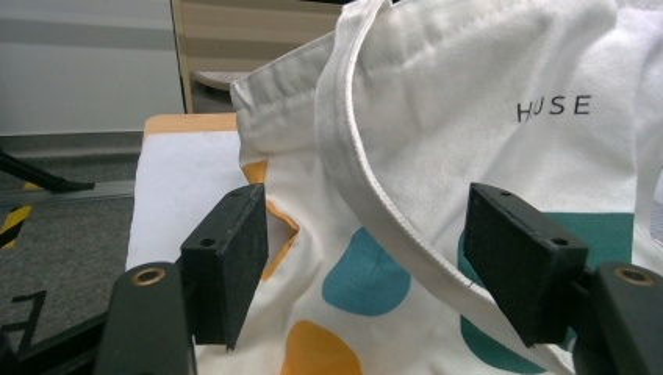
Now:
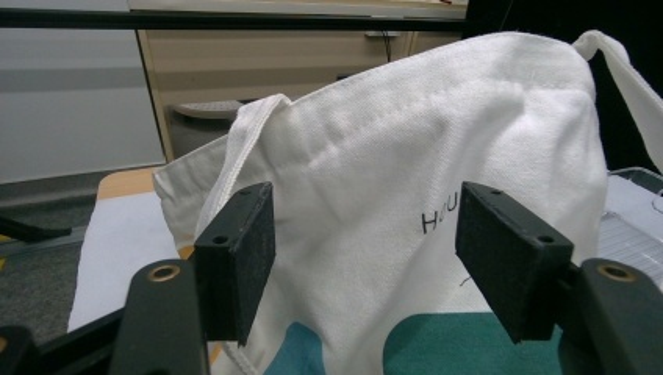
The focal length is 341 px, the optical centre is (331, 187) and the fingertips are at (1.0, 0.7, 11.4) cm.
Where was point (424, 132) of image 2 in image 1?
[525, 30]
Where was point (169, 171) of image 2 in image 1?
[251, 79]
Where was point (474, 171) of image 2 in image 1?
[563, 77]
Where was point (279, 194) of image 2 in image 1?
[366, 97]
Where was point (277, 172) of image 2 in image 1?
[368, 75]
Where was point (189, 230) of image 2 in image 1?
[261, 143]
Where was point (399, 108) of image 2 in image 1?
[500, 9]
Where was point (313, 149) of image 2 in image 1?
[409, 49]
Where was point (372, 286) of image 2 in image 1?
[461, 173]
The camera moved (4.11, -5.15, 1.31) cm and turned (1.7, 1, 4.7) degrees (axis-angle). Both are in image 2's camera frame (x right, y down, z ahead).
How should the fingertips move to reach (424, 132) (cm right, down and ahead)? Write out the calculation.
Match in image 1: (525, 30)
Lens distortion: small
Without the rotation = (525, 30) rotated by (-1.7, -1, -4.7) degrees = (502, 29)
Disparity in y = 29 - 132 = -103 px
Pixels from centre = 29 - 187 = -158 px
Depth = (focal length · move down - pixels from centre · move ahead) / disparity = (341 · (-5.15) - (-158) · 1.31) / (-103) = (-1756.15 - (-206.98)) / (-103) = -1549.17 / (-103) = 15.0 cm
Right of the camera = (x - centre x) · depth / focal length = (424 - 331) · 15.0 / 341 = 4.1 cm
Down from the camera = (y - centre y) · depth / focal length = (132 - 187) · 15.0 / 341 = -2.4 cm
From the fingertips = (right, down, depth) - fingertips = (4.1, -2.4, 15.0) - (1.0, 0.7, 11.4) = (3.1, -3.1, 3.6) cm
Between the fingers? no
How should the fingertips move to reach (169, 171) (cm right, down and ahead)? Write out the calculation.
Match in image 1: (251, 79)
Lens distortion: small
Without the rotation = (251, 79) rotated by (-1.7, -1, -4.7) degrees = (237, 97)
Disparity in y = 97 - 171 = -74 px
Pixels from centre = 97 - 187 = -90 px
Depth = (focal length · move down - pixels from centre · move ahead) / disparity = (341 · (-5.15) - (-90) · 1.31) / (-74) = (-1756.15 - (-117.9)) / (-74) = -1638.25 / (-74) = 22.1 cm
Right of the camera = (x - centre x) · depth / focal length = (169 - 331) · 22.1 / 341 = -10.5 cm
Down from the camera = (y - centre y) · depth / focal length = (171 - 187) · 22.1 / 341 = -1.0 cm
From the fingertips = (right, down, depth) - fingertips = (-10.5, -1.0, 22.1) - (1.0, 0.7, 11.4) = (-11.5, -1.7, 10.7) cm
Between the fingers? no
